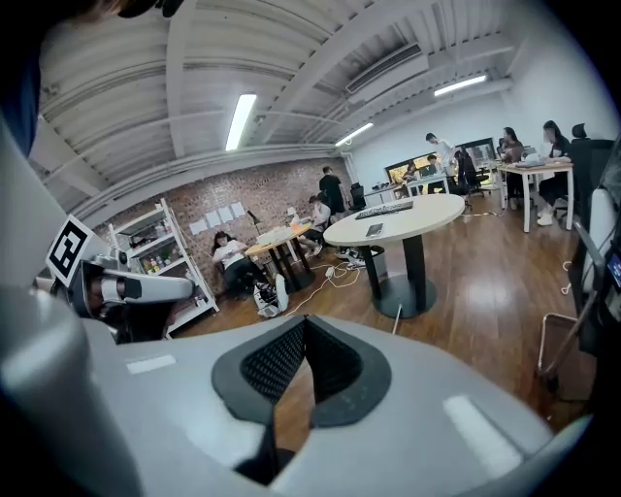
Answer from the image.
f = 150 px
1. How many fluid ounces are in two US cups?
16 fluid ounces
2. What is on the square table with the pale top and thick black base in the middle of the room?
That table is round, not square; a phone-like dark object is on it.
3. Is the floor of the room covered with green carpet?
No, it's brown wood.
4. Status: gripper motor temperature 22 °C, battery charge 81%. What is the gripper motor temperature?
22 °C
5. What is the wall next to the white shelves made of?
The shelves are next to a brick wall.
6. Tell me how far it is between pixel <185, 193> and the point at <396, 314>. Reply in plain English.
3.397 m
